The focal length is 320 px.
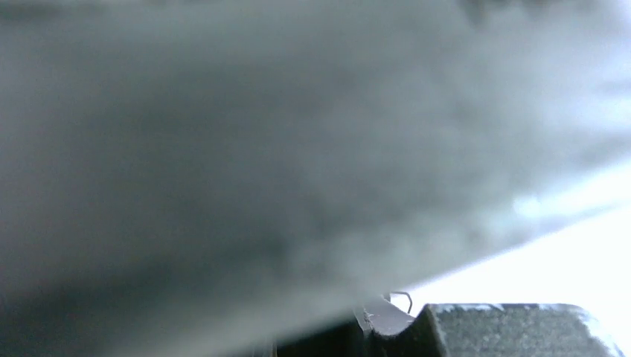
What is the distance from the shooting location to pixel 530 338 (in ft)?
0.089
